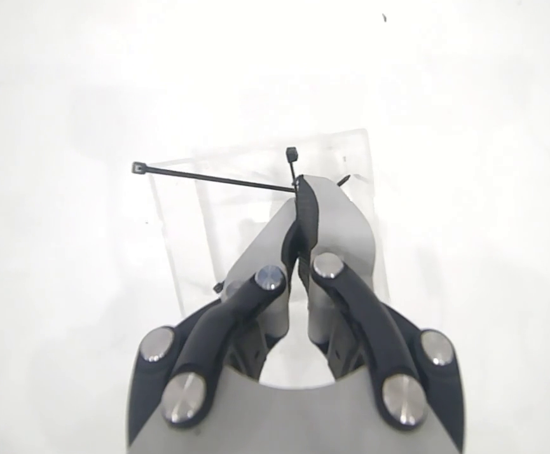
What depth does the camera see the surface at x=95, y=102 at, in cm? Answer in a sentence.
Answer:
The surface at x=95, y=102 is at a depth of 15.7 cm.
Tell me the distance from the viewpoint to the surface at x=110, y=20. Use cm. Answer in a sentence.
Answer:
Seen from the camera, the surface at x=110, y=20 lies at a depth of 14.8 cm.
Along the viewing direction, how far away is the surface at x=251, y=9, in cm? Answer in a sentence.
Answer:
The distance from the camera to the surface at x=251, y=9 is 13.9 cm.
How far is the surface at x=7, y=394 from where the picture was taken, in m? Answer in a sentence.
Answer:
In this image, the depth of the surface at x=7, y=394 is roughly 0.200 m.
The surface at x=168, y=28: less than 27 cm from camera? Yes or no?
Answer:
Yes.
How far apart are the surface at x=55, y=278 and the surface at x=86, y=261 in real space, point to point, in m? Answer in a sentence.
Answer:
The surface at x=55, y=278 and the surface at x=86, y=261 sit about 0.022 m from each other.
